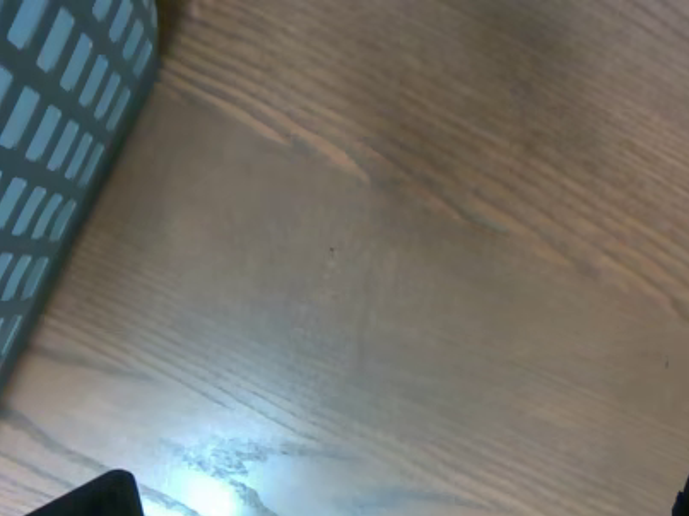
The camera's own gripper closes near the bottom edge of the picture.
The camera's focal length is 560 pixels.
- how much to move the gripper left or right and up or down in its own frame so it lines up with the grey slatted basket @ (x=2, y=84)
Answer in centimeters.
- 15.5 cm to the left, then 5.7 cm up.
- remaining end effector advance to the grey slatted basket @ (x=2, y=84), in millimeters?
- 159 mm.
